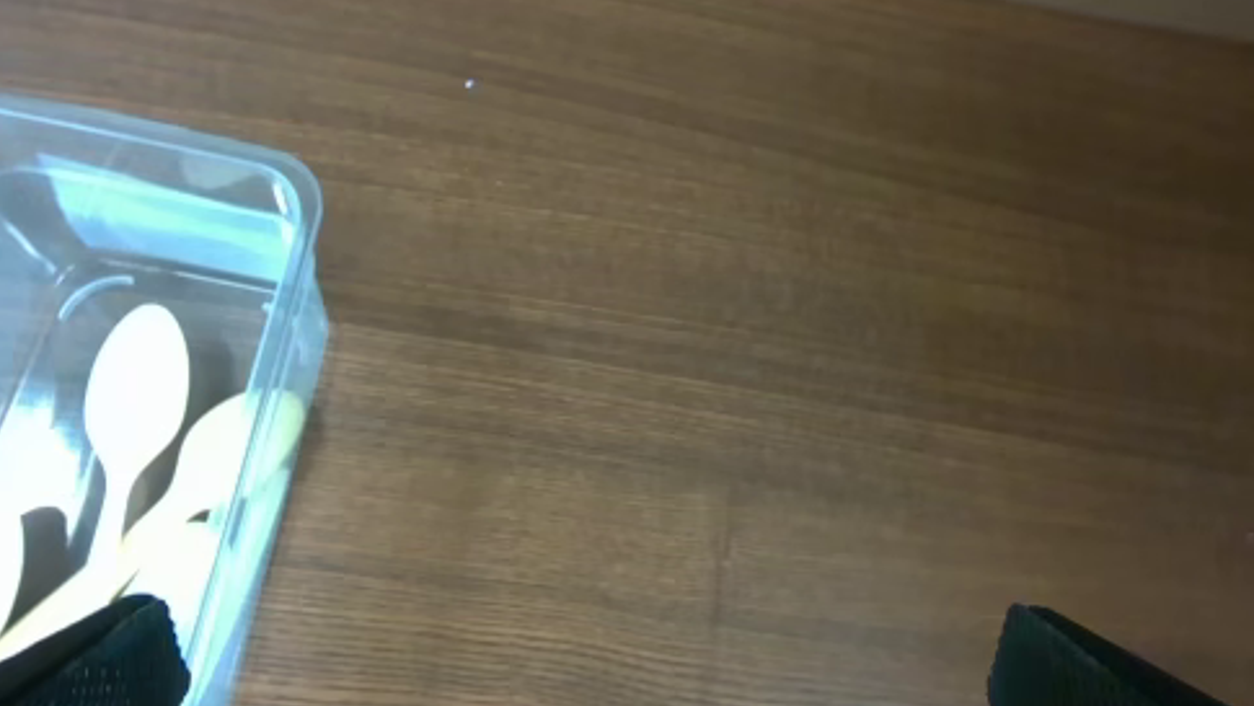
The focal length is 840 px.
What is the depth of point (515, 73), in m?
0.410
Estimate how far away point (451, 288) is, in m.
0.366
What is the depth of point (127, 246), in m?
0.335
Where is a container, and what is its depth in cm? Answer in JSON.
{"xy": [78, 215], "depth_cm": 31.5}
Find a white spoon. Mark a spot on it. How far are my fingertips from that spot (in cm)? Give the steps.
Where the fingertips would meet: pixel (582, 641), depth ≈ 9.5 cm
White spoon: pixel (140, 365), depth ≈ 31.5 cm
Ahead = object depth − fingertip depth = 31.5 − 9.5 = 22.0 cm
Right of the fingertips ≈ -16.7 cm
Down from the fingertips ≈ -2.3 cm
Straight-line distance = √(ahead² + right² + down²) = √(22.0² + (-16.7)² + (-2.3)²) = 27.7 cm
